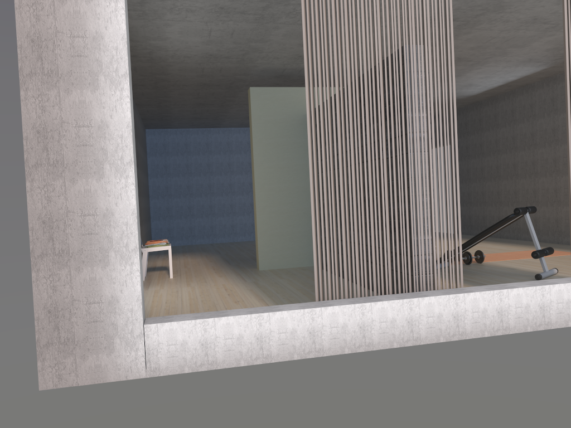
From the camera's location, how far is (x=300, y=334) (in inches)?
121

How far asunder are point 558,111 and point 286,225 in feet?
16.2

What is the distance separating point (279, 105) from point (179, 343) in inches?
179

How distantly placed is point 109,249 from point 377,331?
173 cm

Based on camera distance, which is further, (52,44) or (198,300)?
(198,300)

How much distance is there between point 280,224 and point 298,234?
1.00 feet

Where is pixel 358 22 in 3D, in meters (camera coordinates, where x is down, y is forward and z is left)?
(-1.30, 3.35, -0.49)

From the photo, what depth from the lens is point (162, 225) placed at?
1163 centimetres

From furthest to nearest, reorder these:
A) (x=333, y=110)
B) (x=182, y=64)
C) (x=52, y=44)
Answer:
(x=182, y=64)
(x=333, y=110)
(x=52, y=44)

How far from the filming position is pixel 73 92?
9.07ft

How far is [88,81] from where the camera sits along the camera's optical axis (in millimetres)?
2783

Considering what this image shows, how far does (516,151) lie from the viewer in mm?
9081

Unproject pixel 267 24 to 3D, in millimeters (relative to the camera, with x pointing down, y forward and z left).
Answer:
(-1956, 5108, 181)

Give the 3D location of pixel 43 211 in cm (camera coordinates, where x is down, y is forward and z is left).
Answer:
(-1, 274, 134)

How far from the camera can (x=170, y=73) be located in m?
6.78

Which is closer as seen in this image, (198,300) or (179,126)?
(198,300)

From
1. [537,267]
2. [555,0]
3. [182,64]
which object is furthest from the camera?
[182,64]

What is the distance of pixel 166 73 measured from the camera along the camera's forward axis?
22.3ft

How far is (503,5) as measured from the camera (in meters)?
4.91

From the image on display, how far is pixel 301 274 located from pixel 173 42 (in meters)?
3.14

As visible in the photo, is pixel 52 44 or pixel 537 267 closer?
pixel 52 44

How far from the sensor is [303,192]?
22.7ft

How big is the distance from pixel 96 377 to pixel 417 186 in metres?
2.38
